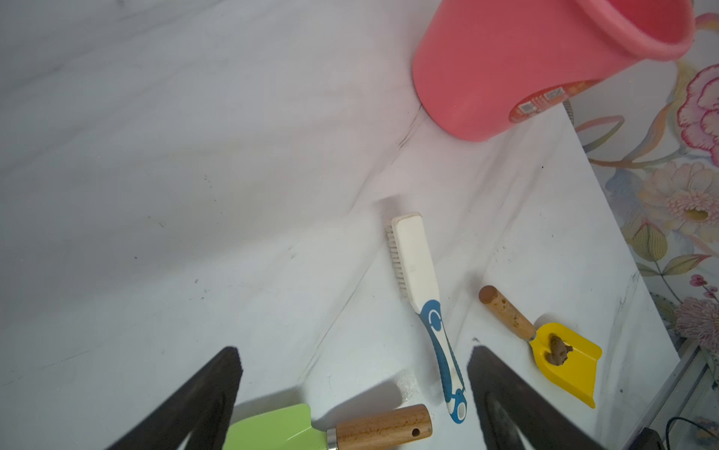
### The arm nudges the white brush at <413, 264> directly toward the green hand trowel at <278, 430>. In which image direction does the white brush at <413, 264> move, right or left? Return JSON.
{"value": "left"}

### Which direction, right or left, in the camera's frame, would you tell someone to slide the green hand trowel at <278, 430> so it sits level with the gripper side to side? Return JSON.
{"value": "right"}

